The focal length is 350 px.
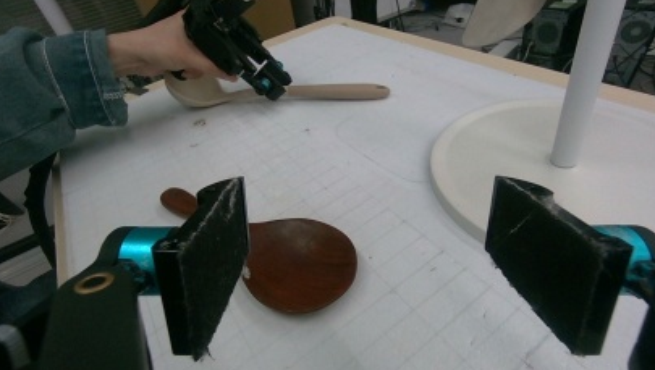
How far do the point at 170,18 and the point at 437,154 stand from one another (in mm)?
334

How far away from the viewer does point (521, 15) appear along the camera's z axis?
0.273 meters

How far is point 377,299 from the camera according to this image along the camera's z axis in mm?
229

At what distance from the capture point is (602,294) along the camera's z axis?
2.58 inches

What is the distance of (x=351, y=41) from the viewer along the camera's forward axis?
60.0cm

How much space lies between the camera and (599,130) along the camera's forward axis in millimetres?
297

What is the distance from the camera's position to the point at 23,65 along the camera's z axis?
1.166 ft

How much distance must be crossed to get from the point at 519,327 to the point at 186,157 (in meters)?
0.359

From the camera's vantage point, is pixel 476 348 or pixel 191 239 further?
pixel 476 348

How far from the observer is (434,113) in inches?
15.11

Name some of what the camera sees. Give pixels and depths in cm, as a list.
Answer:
- dark spoon bowl (291, 262): 25.3 cm

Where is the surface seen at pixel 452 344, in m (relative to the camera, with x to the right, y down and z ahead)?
(0.072, 0.092, 0.199)

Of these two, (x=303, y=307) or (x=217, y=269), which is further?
(x=303, y=307)

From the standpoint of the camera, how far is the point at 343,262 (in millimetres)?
240

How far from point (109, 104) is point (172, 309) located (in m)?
0.421

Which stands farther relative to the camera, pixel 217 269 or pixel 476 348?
pixel 476 348

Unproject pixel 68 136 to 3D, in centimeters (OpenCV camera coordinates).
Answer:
(-30.1, -5.6, 40.9)
